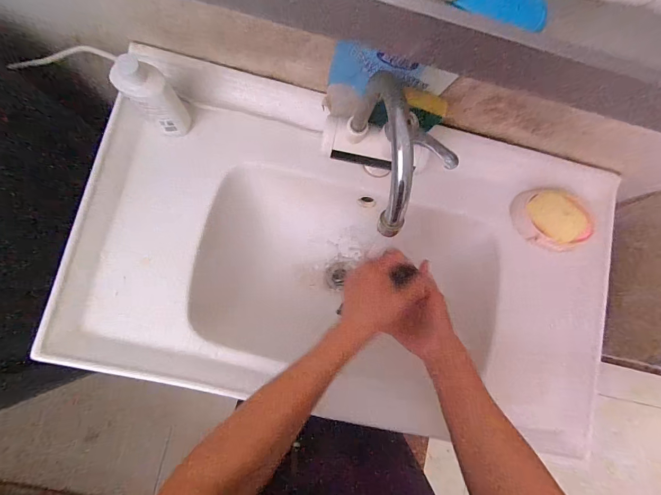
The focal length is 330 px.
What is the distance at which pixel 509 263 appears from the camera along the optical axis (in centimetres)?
55.2

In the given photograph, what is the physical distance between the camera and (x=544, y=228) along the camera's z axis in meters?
0.512

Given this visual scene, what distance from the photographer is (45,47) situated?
1.602 ft

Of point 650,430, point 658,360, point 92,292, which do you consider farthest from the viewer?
point 650,430

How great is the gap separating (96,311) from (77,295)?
32 millimetres

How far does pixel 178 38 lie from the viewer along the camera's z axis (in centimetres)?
46.7

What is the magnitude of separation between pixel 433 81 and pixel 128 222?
47.2 centimetres

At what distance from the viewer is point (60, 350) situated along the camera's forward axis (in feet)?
1.460

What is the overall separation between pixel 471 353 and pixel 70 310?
594 millimetres

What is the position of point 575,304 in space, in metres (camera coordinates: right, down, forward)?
(0.393, 0.092, 0.531)

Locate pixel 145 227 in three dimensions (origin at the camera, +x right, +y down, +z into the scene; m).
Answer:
(-0.287, -0.031, 0.512)

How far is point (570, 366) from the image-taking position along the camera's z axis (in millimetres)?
518

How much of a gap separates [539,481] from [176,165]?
61.7 centimetres

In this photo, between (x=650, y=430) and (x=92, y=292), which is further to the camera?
(x=650, y=430)

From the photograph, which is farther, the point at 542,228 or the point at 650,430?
the point at 650,430

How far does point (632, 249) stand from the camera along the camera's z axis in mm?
582

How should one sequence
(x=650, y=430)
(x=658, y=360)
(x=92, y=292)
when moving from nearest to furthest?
(x=92, y=292) → (x=658, y=360) → (x=650, y=430)

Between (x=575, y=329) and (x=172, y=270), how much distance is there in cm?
65.0

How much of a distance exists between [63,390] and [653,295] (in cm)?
92.7

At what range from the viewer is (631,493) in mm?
1313

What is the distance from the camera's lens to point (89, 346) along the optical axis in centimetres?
46.3

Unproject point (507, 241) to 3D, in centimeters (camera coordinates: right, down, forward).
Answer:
(29.9, -1.0, 55.8)

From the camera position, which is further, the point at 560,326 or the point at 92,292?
the point at 560,326
